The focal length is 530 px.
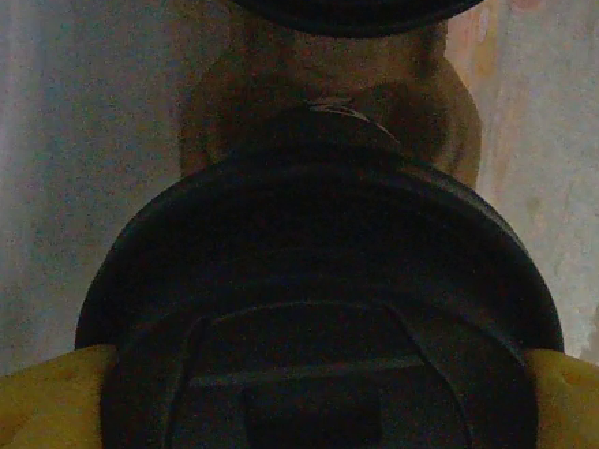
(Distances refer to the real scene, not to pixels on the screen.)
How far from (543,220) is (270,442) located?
4.23 inches

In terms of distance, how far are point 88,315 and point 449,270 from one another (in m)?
0.06

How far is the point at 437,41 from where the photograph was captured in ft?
0.56

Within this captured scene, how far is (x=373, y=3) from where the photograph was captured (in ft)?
0.31

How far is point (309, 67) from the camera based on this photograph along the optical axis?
0.17 metres

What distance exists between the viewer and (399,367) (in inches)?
2.93

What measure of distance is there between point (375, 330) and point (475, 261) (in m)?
0.02

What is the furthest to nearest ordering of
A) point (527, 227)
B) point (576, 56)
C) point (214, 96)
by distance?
point (214, 96), point (527, 227), point (576, 56)

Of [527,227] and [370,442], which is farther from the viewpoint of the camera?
[527,227]

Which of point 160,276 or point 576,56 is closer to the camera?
point 160,276

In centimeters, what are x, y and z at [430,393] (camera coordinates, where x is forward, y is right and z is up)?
(7.6, 1.9, -2.4)

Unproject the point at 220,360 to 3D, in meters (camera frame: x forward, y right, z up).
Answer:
(0.074, -0.011, -0.019)

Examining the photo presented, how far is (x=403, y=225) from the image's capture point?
3.17 inches

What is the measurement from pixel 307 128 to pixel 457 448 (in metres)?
0.07

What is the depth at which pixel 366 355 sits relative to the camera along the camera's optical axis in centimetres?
7.4

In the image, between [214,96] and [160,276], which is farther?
[214,96]

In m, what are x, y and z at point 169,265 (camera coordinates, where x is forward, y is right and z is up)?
(0.082, -0.020, -0.006)

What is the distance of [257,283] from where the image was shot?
0.230 feet

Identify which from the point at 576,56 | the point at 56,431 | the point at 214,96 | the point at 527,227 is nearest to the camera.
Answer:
the point at 56,431

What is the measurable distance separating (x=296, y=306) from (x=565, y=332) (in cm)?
10.3

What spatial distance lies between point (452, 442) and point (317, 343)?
2.7cm

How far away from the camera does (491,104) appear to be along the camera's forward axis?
173 mm

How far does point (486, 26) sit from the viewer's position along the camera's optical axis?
0.556ft
